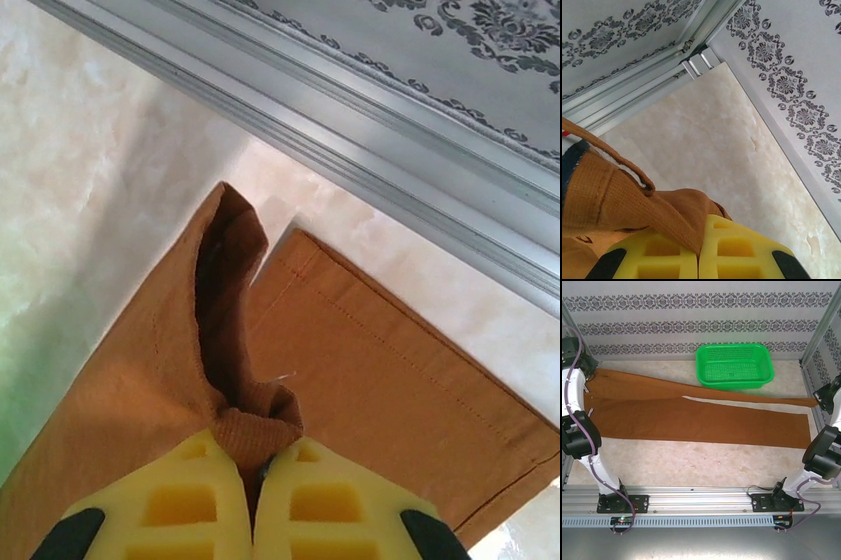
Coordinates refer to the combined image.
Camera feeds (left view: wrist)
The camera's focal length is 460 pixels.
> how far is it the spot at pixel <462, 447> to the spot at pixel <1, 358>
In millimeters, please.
312 millimetres
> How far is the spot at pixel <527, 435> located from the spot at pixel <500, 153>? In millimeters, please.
151 millimetres
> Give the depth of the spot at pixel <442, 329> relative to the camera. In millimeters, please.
246 millimetres
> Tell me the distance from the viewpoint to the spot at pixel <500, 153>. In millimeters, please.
258 millimetres
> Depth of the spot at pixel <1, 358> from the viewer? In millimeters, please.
323 millimetres
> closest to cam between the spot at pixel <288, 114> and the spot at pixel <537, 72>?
the spot at pixel <537, 72>
